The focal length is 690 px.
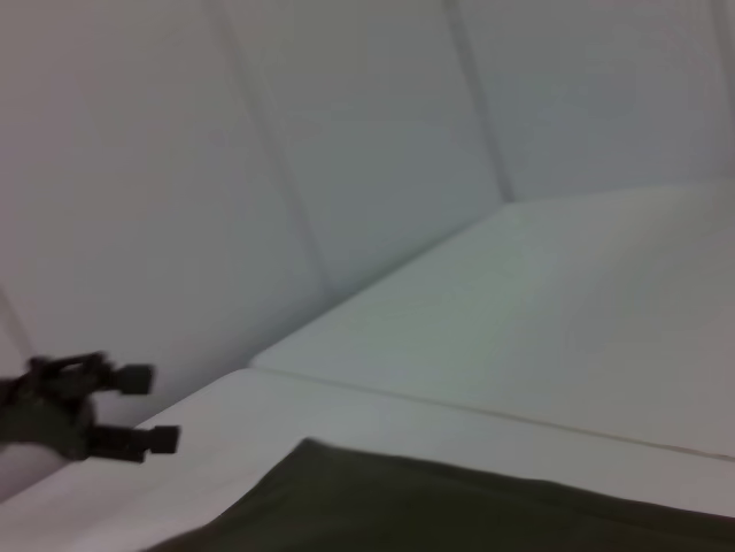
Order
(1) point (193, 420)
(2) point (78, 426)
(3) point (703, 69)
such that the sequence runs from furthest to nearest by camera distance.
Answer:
(3) point (703, 69)
(1) point (193, 420)
(2) point (78, 426)

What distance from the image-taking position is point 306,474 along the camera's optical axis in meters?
0.574

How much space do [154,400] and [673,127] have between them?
0.799 meters

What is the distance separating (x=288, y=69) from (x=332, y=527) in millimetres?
687

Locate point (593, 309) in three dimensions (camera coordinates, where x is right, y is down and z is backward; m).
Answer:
(0.222, 0.033, -0.710)

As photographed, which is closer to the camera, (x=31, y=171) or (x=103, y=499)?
(x=103, y=499)

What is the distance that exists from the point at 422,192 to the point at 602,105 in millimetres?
303

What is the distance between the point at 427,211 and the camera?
1155 mm

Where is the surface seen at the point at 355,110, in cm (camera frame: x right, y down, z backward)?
(-2.9, -25.3, -105.8)

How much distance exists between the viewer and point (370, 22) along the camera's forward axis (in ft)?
3.499

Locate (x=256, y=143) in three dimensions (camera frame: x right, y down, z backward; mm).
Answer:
(-163, -186, -962)

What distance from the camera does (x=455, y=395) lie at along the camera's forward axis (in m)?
0.632

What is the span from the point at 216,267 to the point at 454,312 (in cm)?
32.8

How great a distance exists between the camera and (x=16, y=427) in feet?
1.733

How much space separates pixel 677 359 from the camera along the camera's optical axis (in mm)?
566

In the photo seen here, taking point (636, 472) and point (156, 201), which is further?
point (156, 201)

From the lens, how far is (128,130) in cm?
85.7

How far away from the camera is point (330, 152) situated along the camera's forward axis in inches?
40.74

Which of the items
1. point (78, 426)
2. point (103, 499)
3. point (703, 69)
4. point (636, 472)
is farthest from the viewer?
point (703, 69)

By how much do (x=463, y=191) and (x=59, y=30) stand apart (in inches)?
26.05

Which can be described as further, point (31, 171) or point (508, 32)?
point (508, 32)

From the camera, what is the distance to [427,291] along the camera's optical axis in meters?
0.951

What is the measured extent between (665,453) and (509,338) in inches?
10.50
